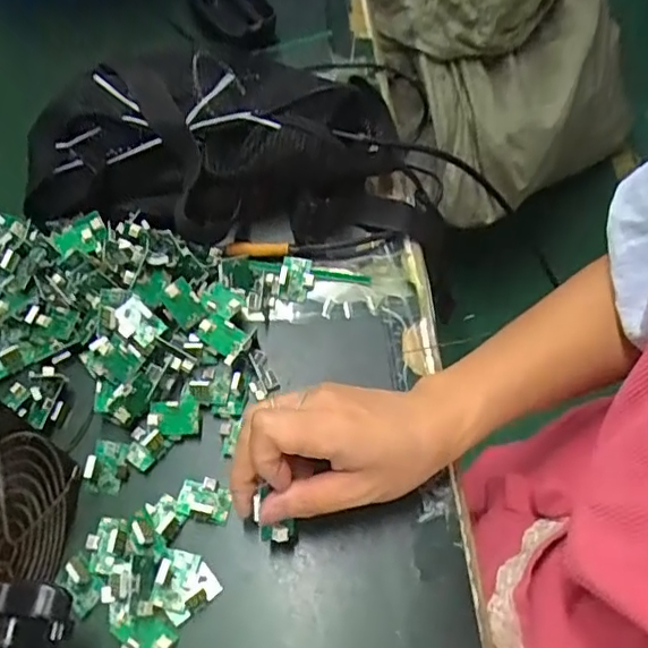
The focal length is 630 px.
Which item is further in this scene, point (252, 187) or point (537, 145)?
point (537, 145)

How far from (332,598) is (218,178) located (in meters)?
0.282

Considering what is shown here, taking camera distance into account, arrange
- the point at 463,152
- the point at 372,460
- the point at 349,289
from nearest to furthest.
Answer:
1. the point at 372,460
2. the point at 349,289
3. the point at 463,152

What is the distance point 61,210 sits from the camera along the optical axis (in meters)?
0.459

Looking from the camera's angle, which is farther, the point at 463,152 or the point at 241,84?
the point at 463,152

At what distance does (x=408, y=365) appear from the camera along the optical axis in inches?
16.35

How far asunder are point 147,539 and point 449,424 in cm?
17.9

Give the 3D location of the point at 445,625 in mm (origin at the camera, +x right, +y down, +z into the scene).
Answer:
(65, 162, 341)

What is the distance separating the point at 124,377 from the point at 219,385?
0.058 m

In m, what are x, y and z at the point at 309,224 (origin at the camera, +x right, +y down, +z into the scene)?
(-0.010, -0.070, 0.450)

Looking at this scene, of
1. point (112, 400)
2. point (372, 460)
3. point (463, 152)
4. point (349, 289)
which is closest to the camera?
point (372, 460)

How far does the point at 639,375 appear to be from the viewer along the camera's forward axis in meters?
0.309

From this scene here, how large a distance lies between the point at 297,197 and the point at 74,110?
6.55 inches

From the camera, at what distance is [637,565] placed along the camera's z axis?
278 mm

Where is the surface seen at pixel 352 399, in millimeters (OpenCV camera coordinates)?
(15, 40, 335)

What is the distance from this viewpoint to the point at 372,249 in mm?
457

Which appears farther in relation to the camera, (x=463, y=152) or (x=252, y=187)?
(x=463, y=152)

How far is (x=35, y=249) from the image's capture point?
427 mm

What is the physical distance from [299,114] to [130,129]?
119 millimetres

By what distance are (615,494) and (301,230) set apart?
0.264 m

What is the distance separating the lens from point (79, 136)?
439mm

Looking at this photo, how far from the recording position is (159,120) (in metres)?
0.438

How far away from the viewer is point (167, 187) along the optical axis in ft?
1.484
